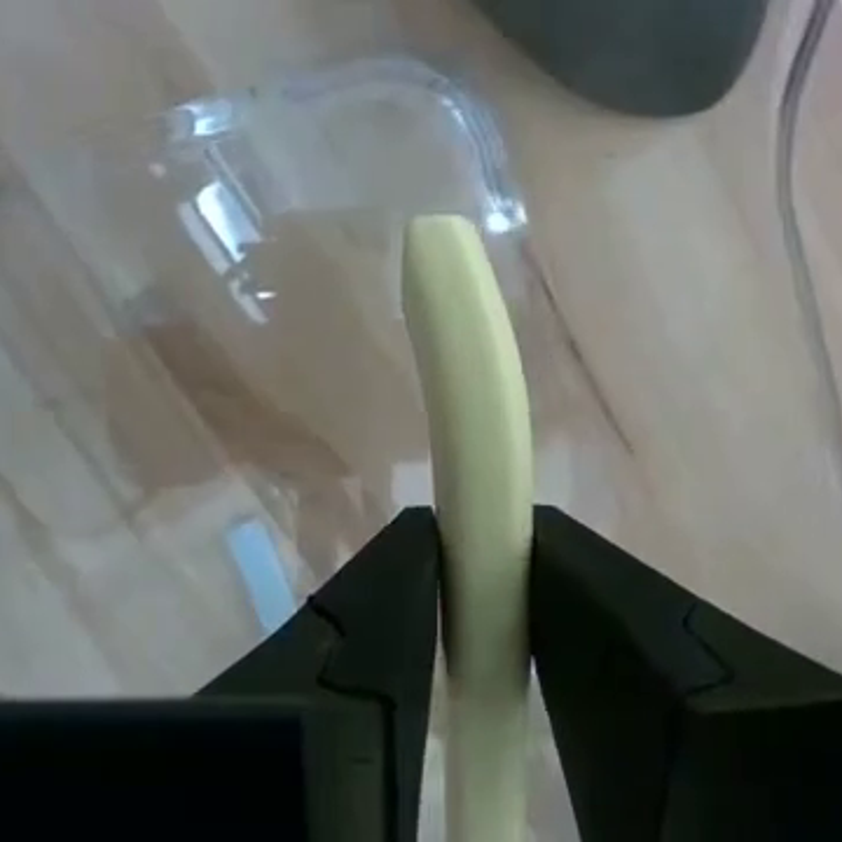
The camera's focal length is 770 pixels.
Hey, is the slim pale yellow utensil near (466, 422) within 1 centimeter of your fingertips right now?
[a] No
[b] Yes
a
